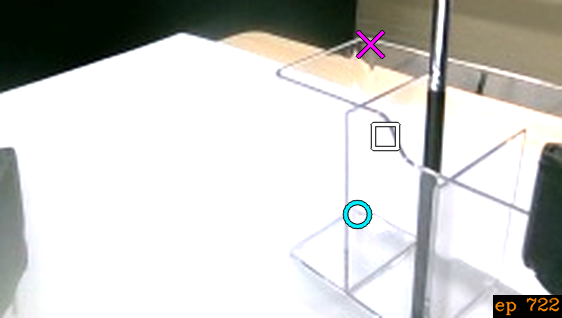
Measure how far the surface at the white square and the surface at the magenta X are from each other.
79 mm

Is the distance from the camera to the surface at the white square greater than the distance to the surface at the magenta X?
no

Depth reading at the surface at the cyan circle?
231 mm

